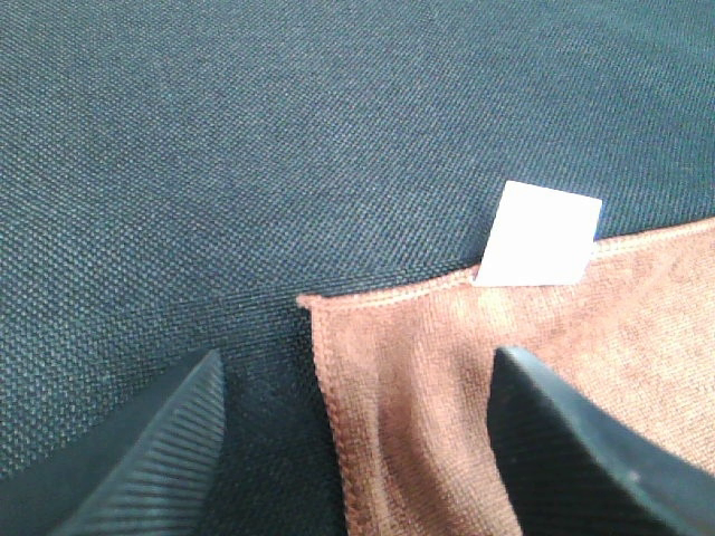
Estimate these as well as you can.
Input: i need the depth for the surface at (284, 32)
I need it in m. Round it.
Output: Depth: 0.19 m.
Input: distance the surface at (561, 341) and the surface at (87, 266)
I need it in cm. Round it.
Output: Close to 13 cm.
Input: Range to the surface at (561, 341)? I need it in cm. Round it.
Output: It's 15 cm away.
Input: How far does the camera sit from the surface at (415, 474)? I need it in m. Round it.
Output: It's about 0.13 m away.
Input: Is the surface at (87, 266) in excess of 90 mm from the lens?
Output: Yep
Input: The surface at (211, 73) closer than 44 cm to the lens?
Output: Yep
